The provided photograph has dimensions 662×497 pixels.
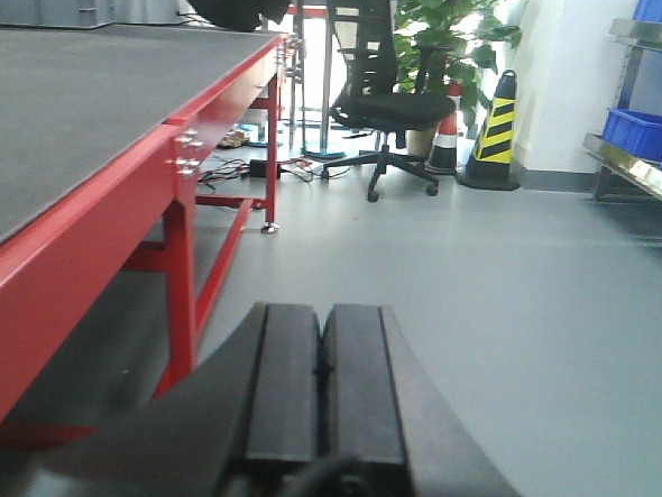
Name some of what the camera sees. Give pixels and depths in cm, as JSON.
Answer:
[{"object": "table", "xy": [75, 214], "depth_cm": 47.7}]

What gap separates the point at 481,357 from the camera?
166.8 centimetres

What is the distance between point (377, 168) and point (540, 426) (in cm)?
173.7

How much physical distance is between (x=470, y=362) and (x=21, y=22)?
1.766 m

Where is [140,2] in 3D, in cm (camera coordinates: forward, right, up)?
(230.5, -81.4, 105.4)

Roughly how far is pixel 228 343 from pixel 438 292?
6.387 ft

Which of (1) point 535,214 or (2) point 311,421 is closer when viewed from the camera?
(2) point 311,421

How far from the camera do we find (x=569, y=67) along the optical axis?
279.9cm

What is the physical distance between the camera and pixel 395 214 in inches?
104.37

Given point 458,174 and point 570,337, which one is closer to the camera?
point 570,337

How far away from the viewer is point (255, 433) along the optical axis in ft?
0.279

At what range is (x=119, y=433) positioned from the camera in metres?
0.076

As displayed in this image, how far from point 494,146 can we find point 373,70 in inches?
30.91

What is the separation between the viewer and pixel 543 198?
296.9 cm

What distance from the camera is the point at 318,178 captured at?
3.067m

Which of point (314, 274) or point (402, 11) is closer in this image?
point (314, 274)

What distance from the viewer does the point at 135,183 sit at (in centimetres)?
62.8

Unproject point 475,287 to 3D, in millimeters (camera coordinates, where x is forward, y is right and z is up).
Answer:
(2049, 524, -142)
